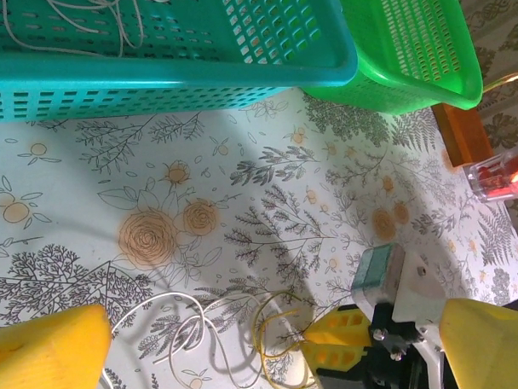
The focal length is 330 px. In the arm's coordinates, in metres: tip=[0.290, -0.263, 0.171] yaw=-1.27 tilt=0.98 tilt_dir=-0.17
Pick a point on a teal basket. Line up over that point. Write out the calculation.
Teal basket: at (218, 49)
Going straight down, the gripper lands at: (140, 326)
Offset right in the image ≈ 0.037 m
Offset up in the image ≈ 0.240 m
Image right, in the arm's axes = (cos(yaw), sin(yaw)) = (cos(-1.27), sin(-1.27)) = (0.296, -0.955)
Image up, in the arm's axes = (-sin(yaw), cos(yaw)) = (0.955, 0.296)
Move = offset right × image right + offset up × image up = 0.037 × (0.296, -0.955) + 0.240 × (0.955, 0.296) = (0.240, 0.036) m
Goal = tip + move = (0.290, -0.263) + (0.240, 0.036) = (0.530, -0.227) m
Length of the move = √(0.240² + 0.036²) = 0.243 m
Lined up already (within 0.02 m)? 0.243 ≥ 0.02, so no
